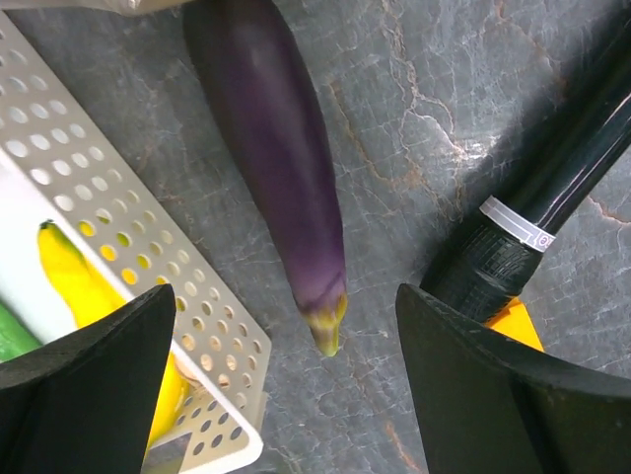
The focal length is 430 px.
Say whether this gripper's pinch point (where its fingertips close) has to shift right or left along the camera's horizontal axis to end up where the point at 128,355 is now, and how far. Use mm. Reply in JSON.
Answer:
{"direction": "left", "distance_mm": 35}

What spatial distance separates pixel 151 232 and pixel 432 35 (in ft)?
0.577

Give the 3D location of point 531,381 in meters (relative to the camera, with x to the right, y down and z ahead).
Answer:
(0.034, 0.023, 0.069)

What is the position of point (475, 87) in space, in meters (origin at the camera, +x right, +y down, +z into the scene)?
(0.079, -0.074, 0.215)

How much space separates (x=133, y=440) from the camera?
4.11 inches

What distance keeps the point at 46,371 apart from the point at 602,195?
0.843ft

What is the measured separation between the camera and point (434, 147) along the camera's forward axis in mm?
229

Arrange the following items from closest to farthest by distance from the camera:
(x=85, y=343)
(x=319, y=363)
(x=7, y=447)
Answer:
(x=7, y=447)
(x=85, y=343)
(x=319, y=363)

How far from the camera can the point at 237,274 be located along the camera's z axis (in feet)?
0.901

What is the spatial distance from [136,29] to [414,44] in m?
0.143

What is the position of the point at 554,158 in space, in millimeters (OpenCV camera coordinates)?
(107, -35, 197)

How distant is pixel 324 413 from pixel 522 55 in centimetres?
25.9

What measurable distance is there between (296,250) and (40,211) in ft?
0.584

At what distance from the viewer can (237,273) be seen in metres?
0.274

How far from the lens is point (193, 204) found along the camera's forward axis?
10.12 inches

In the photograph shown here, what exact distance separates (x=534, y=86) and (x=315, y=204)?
121 mm

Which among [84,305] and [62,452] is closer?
[62,452]

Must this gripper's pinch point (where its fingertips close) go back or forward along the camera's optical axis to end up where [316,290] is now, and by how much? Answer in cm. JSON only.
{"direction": "forward", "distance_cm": 7.8}

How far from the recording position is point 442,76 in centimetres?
21.4

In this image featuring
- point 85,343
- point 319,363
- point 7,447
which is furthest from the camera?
point 319,363

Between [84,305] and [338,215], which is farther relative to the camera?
[84,305]

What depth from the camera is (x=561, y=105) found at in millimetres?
214

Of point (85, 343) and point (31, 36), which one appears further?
point (31, 36)

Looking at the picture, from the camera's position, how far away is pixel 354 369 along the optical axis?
29.6cm

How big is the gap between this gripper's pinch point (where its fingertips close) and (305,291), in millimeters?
80

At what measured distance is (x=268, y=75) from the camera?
0.575 ft

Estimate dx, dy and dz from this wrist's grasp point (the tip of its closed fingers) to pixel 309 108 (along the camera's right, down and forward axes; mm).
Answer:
(8, -76, 41)
